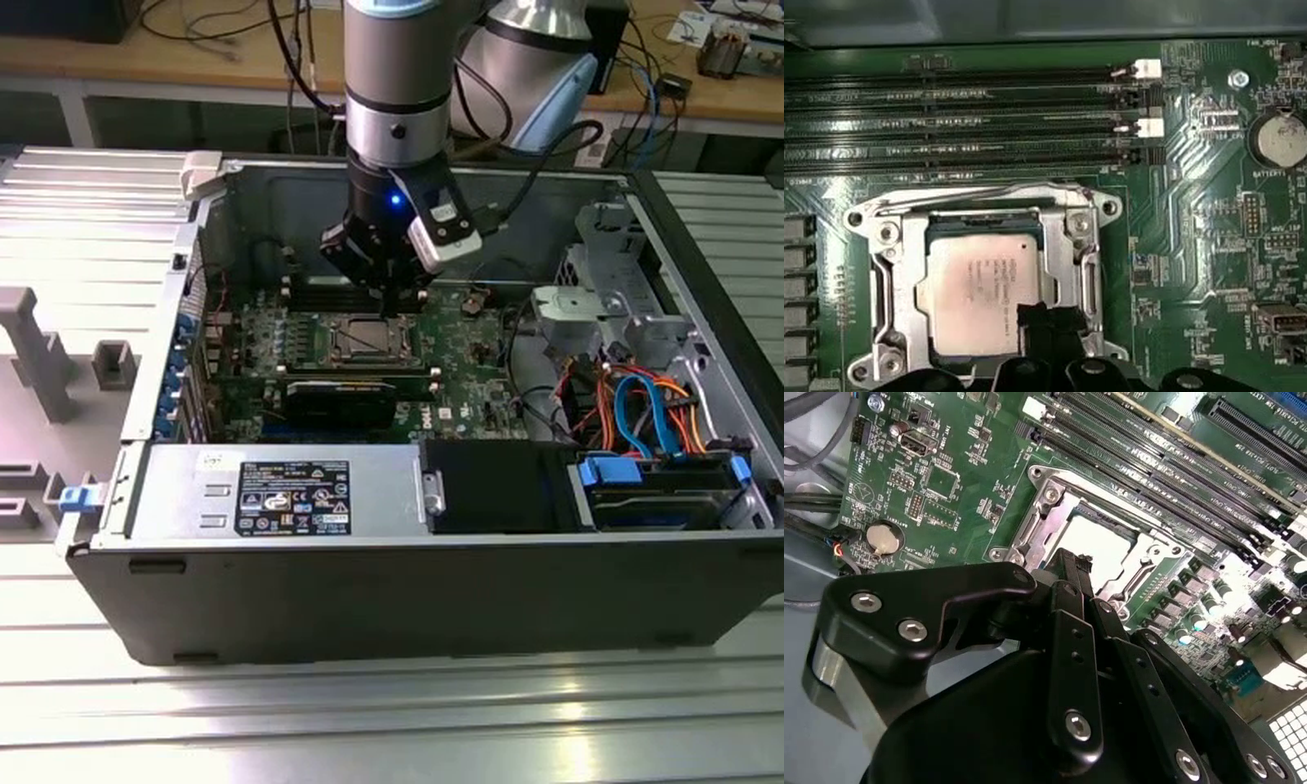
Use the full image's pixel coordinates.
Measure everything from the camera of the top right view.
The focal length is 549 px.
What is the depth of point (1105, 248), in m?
0.20
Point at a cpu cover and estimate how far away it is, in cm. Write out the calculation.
Position in the image: (903, 298)
Edge pixels: (871, 289), (1100, 277)
Span in the image = √((1100 − 871)² + (289 − 277)²) = 229 px
True span ≈ 8.3 cm
Distance from the camera = focal length × true span ÷ span in the image = 549 × 8.3 ÷ 229 = 19.9 cm
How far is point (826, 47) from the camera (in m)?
0.20
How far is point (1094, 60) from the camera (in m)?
0.20
